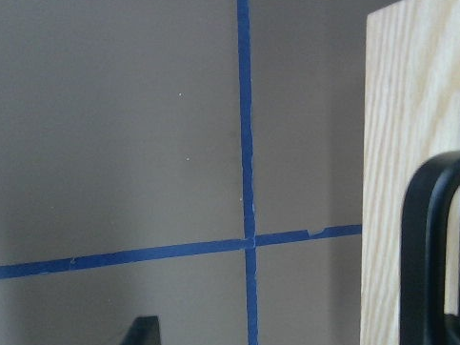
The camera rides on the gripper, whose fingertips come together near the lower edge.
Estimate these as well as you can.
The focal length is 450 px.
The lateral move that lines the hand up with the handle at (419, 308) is 3.6 cm to the right.
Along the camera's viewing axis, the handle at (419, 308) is 13.1 cm out.
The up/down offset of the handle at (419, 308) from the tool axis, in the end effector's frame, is 1.8 cm up.
